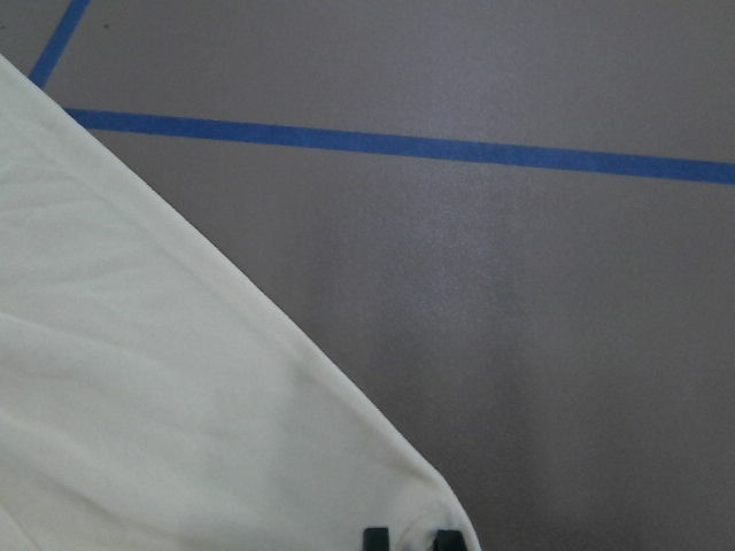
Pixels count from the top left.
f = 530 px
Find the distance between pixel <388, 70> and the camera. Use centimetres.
around 24.2 centimetres
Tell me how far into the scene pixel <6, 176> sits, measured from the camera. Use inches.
around 8.8 inches
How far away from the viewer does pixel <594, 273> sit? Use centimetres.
around 19.5 centimetres
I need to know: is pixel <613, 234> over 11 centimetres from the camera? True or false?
true
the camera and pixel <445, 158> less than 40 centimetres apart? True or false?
true
